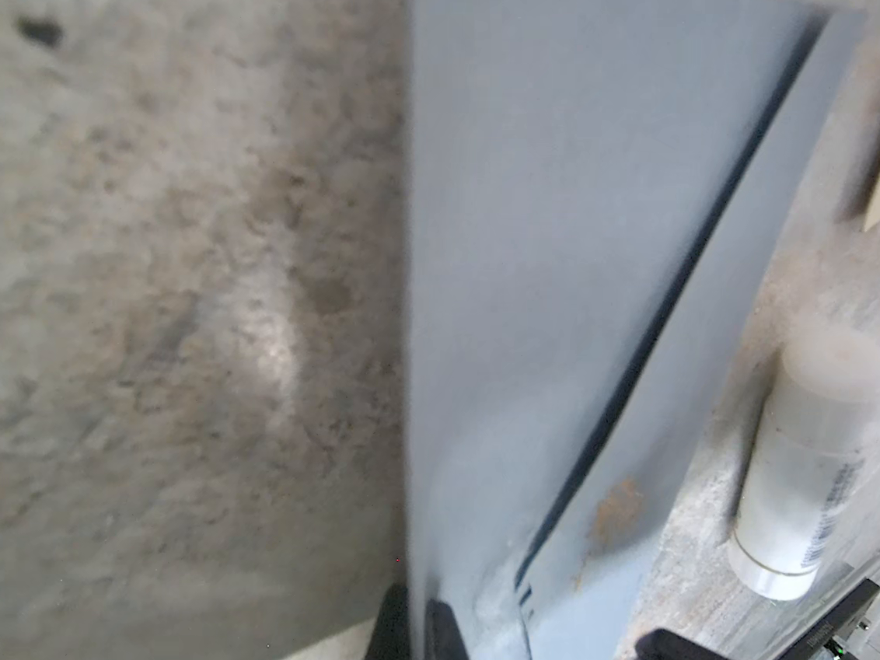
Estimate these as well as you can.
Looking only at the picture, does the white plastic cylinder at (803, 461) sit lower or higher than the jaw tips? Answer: Higher.
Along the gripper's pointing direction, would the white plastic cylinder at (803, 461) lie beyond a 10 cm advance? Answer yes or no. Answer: No.
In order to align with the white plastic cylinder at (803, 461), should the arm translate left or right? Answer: Right.
